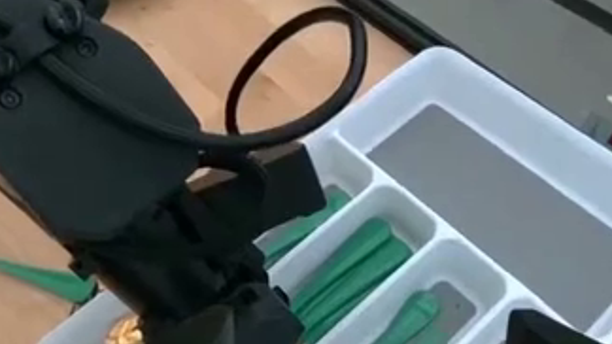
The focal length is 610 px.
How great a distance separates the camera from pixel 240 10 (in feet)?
2.02

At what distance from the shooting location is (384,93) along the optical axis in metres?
0.48

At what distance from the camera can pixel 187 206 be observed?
24.8 cm

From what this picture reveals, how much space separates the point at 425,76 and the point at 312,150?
0.397 ft

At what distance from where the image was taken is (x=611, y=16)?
1795 mm

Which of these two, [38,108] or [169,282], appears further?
[169,282]

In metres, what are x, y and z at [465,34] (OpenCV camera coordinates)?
(0.460, -0.391, 1.789)

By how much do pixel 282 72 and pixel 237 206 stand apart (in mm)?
322

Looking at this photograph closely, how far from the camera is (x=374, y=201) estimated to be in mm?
434

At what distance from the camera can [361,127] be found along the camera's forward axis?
0.48 meters

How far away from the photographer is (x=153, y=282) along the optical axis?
24.4cm

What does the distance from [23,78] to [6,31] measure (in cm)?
1.5

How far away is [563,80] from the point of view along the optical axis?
1.67 m

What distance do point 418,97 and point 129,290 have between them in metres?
0.33

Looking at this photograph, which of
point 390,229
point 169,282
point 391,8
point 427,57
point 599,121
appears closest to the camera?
point 169,282

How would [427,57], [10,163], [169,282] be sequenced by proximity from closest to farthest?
[10,163] < [169,282] < [427,57]

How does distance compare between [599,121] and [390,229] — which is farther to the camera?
[599,121]

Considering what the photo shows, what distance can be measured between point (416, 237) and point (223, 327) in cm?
35.2

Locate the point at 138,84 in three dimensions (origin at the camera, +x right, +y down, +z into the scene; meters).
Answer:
(-0.054, -0.028, 0.200)

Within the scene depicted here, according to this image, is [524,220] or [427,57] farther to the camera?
[427,57]

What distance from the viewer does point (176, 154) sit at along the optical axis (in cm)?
20.3

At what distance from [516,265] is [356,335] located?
130 mm

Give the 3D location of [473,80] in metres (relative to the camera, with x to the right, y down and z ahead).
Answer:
(0.132, -0.072, 0.488)
